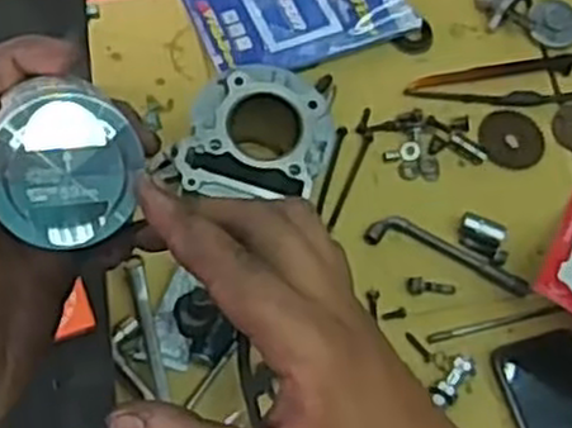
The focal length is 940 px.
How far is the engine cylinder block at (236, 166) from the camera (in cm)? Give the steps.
Edge pixels: (171, 149), (333, 148)
Physical size ≈ 13.8 cm
Size in pixels = √((333 - 171)² + (149 - 148)²) = 162 px
Depth = focal length × physical size / size in pixels = 940 × 13.8 / 162 = 80.1 cm
